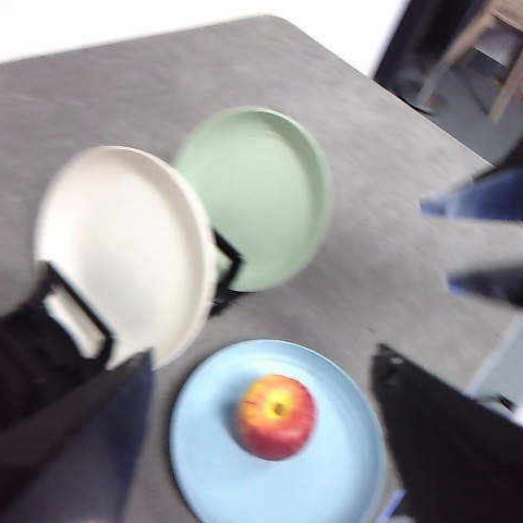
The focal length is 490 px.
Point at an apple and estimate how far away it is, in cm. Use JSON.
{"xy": [276, 411], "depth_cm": 43.3}
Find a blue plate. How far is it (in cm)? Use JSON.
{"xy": [332, 482], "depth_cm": 46.3}
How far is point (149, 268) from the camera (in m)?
0.45
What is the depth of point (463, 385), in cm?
58.9
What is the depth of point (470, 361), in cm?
61.6
